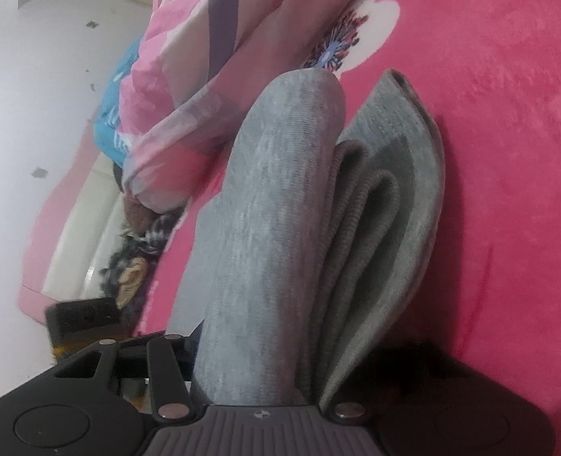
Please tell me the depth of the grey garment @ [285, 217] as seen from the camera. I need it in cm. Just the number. 7.3
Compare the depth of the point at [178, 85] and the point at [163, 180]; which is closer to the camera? point at [178, 85]
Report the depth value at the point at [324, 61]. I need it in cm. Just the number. 32.0
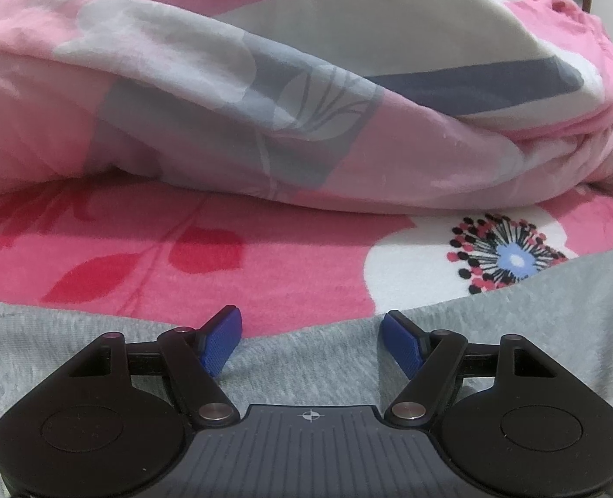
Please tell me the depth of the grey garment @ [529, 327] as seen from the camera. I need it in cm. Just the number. 15.9
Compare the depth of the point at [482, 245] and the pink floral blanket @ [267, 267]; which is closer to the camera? pink floral blanket @ [267, 267]
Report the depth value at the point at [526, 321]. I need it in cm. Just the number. 16.3
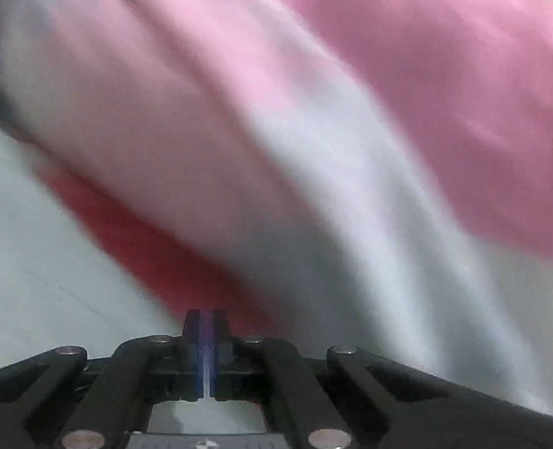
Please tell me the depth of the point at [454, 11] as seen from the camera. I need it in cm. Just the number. 14.9
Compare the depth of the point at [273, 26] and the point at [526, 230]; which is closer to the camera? point at [526, 230]
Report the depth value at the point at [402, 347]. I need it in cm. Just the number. 14.7
